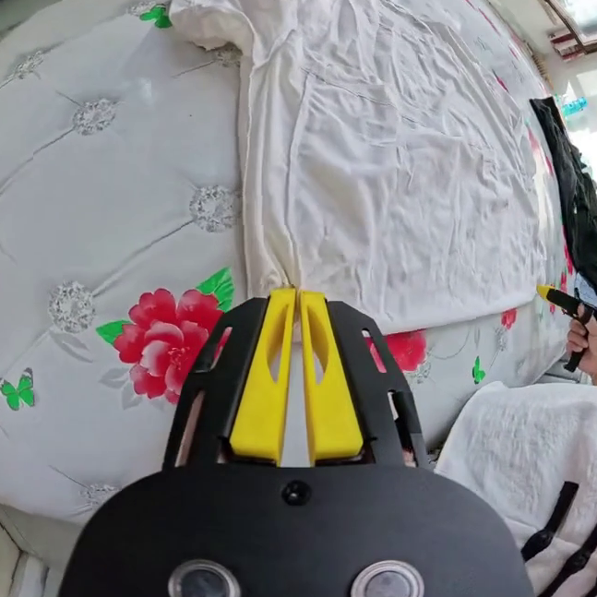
foreground pick, the spot at (174, 165) vs the spot at (447, 155):
the spot at (174, 165)
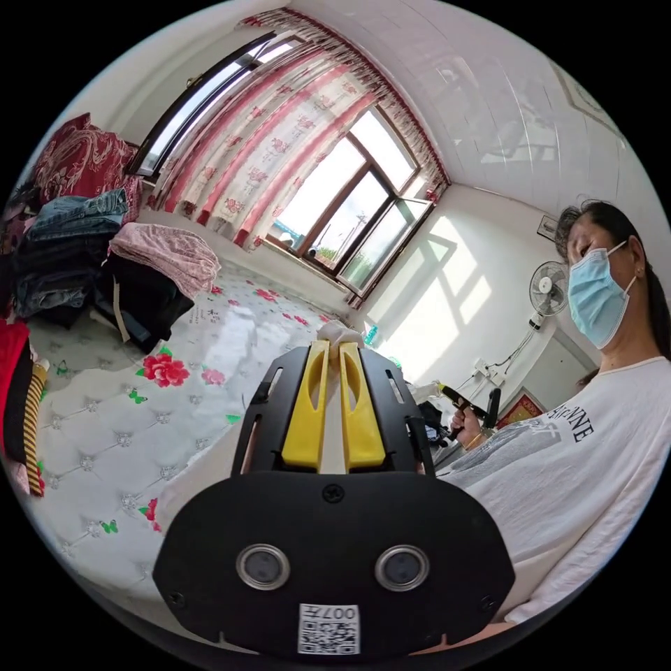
foreground pick, the spot at (232, 389) vs the spot at (442, 257):
the spot at (232, 389)
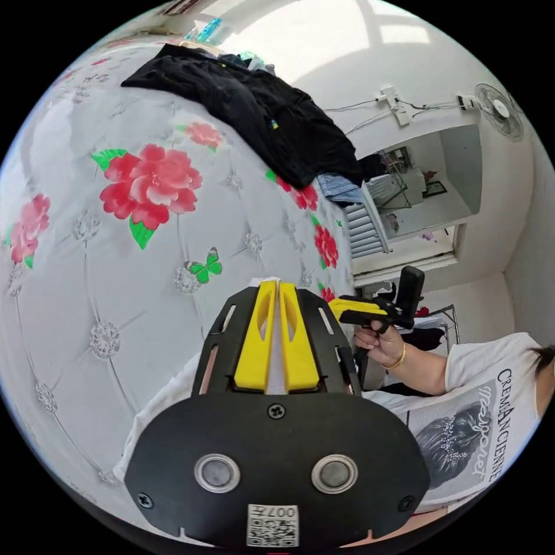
foreground pick, the spot at (331, 297) vs the spot at (213, 248):
the spot at (213, 248)
